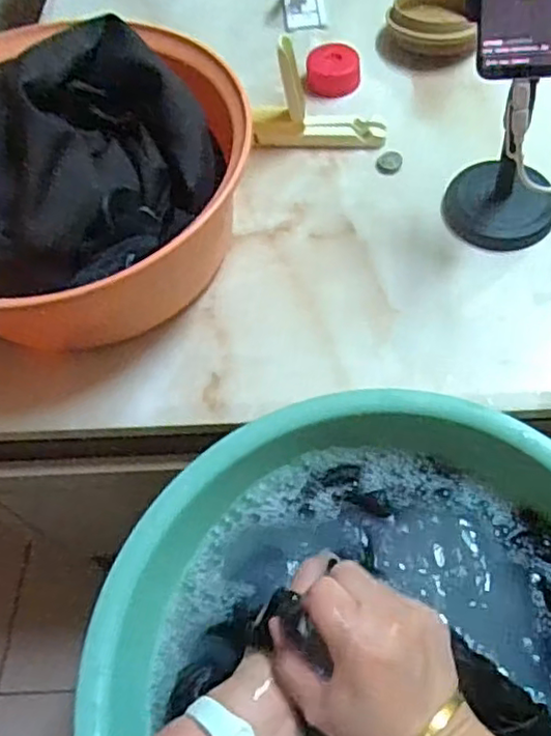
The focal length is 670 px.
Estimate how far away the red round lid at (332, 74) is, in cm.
76.2
